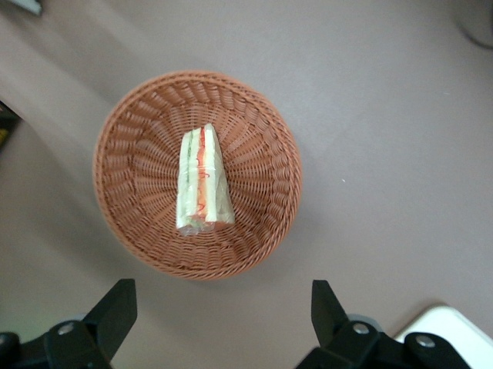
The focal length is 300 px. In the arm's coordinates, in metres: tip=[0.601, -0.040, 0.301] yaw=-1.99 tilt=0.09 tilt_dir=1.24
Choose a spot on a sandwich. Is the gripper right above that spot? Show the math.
Sandwich: pixel (201, 181)
Going straight down, the gripper lands at: (257, 190)
Gap right in the picture ≈ -0.064 m
Gap up in the picture ≈ 0.025 m
Picture right, in the arm's axes = (cos(yaw), sin(yaw)) = (cos(-1.99), sin(-1.99)) = (-0.407, -0.913)
Picture up, in the arm's axes = (-sin(yaw), cos(yaw)) = (0.913, -0.407)
Move = gap right × picture right + gap up × picture up = -0.064 × (-0.407, -0.913) + 0.025 × (0.913, -0.407) = (0.049, 0.048) m
Target = tip + move = (0.601, -0.040) + (0.049, 0.048) = (0.650, 0.008) m
Distance to move = √(0.049² + 0.048²) = 0.069 m
Lined up (within 0.02 m)? 0.069 ≥ 0.02, so no
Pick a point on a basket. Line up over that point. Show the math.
Basket: pixel (259, 153)
Going straight down, the gripper lands at: (257, 190)
Gap right in the picture ≈ 0.003 m
Gap up in the picture ≈ 0.054 m
Picture right, in the arm's axes = (cos(yaw), sin(yaw)) = (cos(-1.99), sin(-1.99)) = (-0.407, -0.913)
Picture up, in the arm's axes = (-sin(yaw), cos(yaw)) = (0.913, -0.407)
Move = gap right × picture right + gap up × picture up = 0.003 × (-0.407, -0.913) + 0.054 × (0.913, -0.407) = (0.048, -0.025) m
Target = tip + move = (0.601, -0.040) + (0.048, -0.025) = (0.649, -0.065) m
Distance to move = √(0.048² + (-0.025)²) = 0.054 m
Already lined up (within 0.02 m)? 0.054 ≥ 0.02, so no
